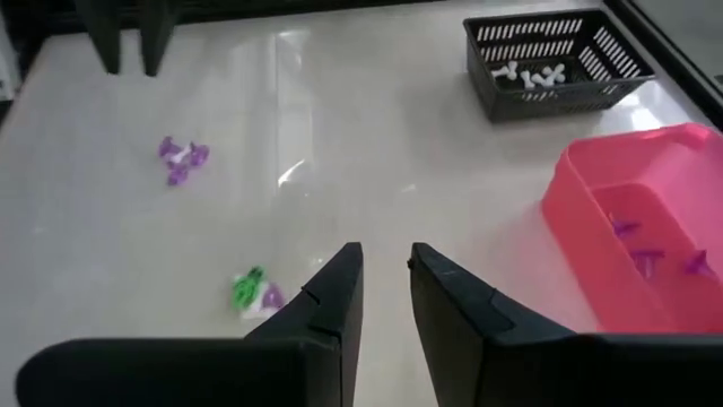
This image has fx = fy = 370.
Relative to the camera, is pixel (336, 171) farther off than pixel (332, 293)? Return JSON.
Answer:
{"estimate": true}
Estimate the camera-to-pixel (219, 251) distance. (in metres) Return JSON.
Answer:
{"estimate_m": 0.295}
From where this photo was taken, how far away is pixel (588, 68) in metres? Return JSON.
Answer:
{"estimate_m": 0.399}
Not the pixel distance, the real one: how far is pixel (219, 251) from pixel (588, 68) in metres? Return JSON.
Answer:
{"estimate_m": 0.422}
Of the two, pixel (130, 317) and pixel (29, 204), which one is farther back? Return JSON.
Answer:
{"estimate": "pixel (29, 204)"}
